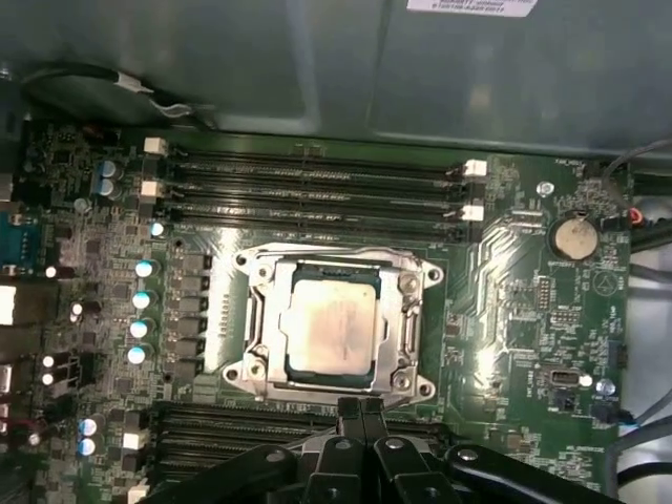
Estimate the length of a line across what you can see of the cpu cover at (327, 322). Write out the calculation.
True span ~ 7.5 cm
Opposite edges: (322, 403), (332, 247)
Span in pixels = sqrt((332 - 322)**2 + (403 - 247)**2) = 156 px
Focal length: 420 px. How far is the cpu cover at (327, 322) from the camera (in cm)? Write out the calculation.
Distance from the camera = focal length * true span / span in pixels = 420 * 7.5 / 156 = 20.2 cm
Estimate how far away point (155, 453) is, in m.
0.194
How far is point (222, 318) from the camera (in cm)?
20.3
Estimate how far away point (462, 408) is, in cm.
20.1
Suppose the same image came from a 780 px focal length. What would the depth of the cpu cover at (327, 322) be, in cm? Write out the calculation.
Distance from the camera = focal length * true span / span in pixels = 780 * 7.5 / 156 = 37.5 cm
